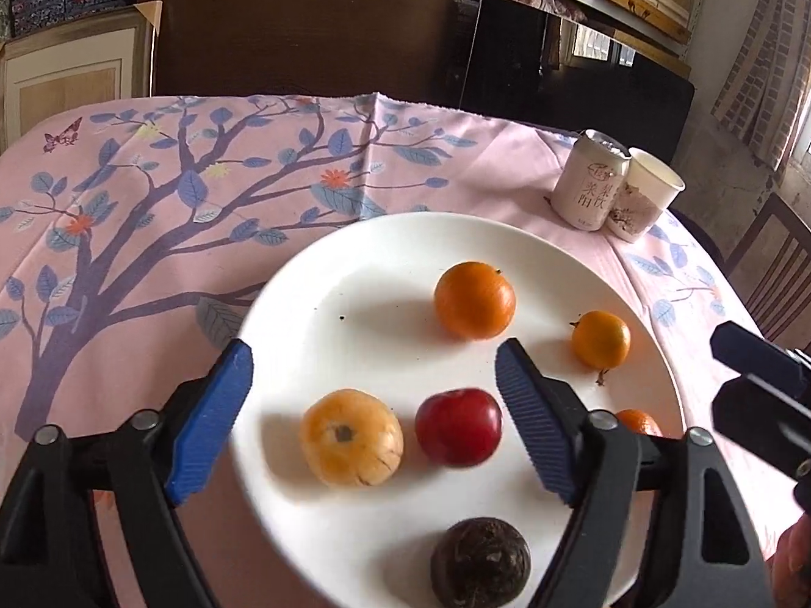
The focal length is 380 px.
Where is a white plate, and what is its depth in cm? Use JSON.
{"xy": [346, 315], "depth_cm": 21.2}
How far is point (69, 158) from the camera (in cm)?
29.8
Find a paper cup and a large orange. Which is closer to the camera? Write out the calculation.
Paper cup: pixel (651, 186), depth ~ 29.0 cm
Large orange: pixel (475, 299), depth ~ 19.1 cm
Compare the depths: 19.1 < 29.0
Answer: large orange
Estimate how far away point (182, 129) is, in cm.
35.3
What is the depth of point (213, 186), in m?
0.298
